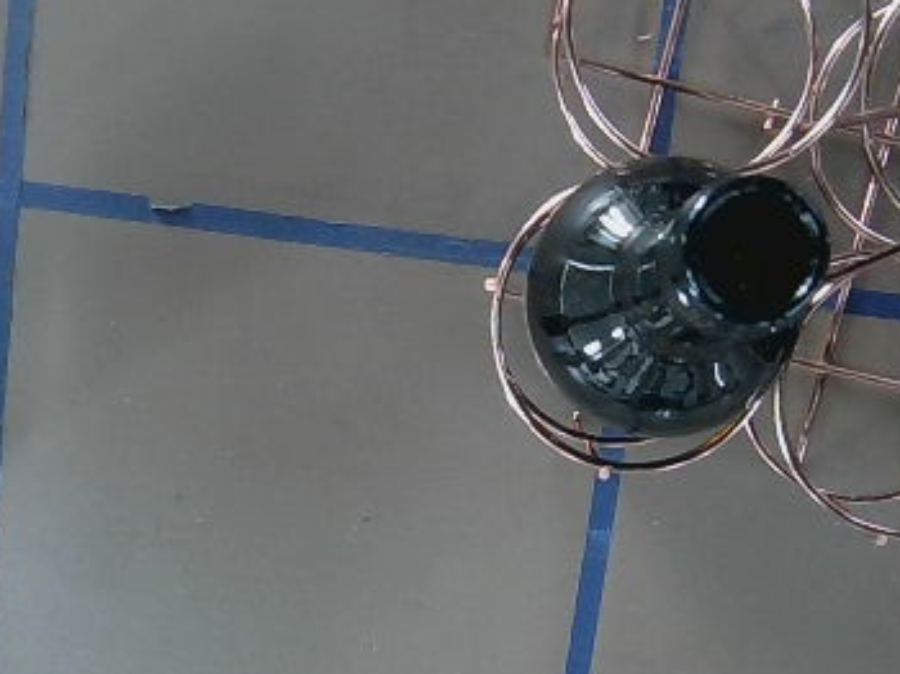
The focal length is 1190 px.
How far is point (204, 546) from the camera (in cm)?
47.6
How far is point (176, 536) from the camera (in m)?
0.48
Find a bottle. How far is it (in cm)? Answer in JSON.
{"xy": [677, 271], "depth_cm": 20.8}
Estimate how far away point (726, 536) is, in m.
0.47
